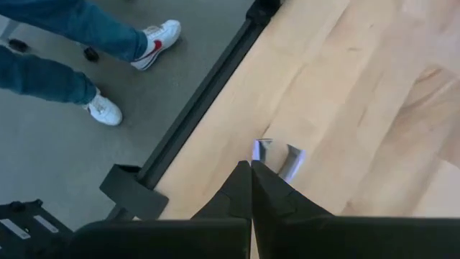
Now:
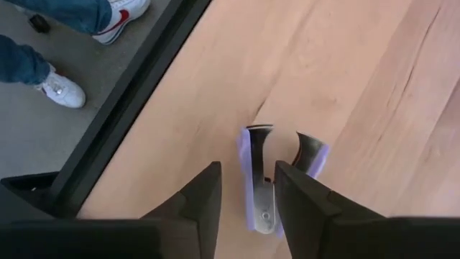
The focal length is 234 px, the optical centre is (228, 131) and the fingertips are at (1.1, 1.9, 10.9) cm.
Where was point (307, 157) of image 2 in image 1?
[291, 160]
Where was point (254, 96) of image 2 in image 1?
[263, 120]
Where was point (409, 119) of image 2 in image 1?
[362, 140]
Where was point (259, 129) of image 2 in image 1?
[265, 141]
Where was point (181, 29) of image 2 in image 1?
[222, 77]
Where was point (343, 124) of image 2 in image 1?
[319, 140]
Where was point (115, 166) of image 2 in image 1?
[176, 162]
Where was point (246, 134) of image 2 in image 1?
[256, 144]
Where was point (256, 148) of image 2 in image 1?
[262, 153]
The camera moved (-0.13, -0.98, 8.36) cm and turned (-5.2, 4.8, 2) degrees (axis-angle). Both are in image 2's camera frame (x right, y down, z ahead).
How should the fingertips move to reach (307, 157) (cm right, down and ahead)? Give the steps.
In image 1: (291, 160)
Lens distortion: small
With the camera's turn undone = (291, 160) rotated by (5.2, -4.8, -2) degrees = (271, 136)
Parallax in x = 271 - 307 = -36 px
Pixels from centre = 271 - 228 = 43 px
Depth = (focal length * move right - pixels from centre * move ahead) / parallax = (234 * (-0.13) - 43 * 8.36) / (-36) = (-30.42 - 359.48) / (-36) = -389.9 / (-36) = 10.8 cm
Right of the camera = (x - centre x) * depth / focal length = (307 - 228) * 10.8 / 234 = 3.6 cm
Down from the camera = (y - centre y) * depth / focal length = (157 - 131) * 10.8 / 234 = 1.2 cm
From the fingertips = (right, down, depth) - fingertips = (3.6, 1.2, 10.8) - (1.1, 1.9, 10.9) = (2.5, -0.7, -0.1) cm
Would the fingertips close on that exact spot? maybe
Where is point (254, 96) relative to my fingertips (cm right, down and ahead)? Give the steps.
In image 1: (263, 120)
Lens distortion: small, but the point shifts too little to triangulate reliably
Estimated depth ~ 13.3 cm
Right of the camera = (x - centre x) * depth / focal length = (254 - 228) * 13.3 / 234 = 1.5 cm
Down from the camera = (y - centre y) * depth / focal length = (96 - 131) * 13.3 / 234 = -2.0 cm
From the fingertips = (right, down, depth) - fingertips = (1.5, -2.0, 13.3) - (1.1, 1.9, 10.9) = (0.4, -3.9, 2.4) cm
Would the fingertips close on that exact spot? no
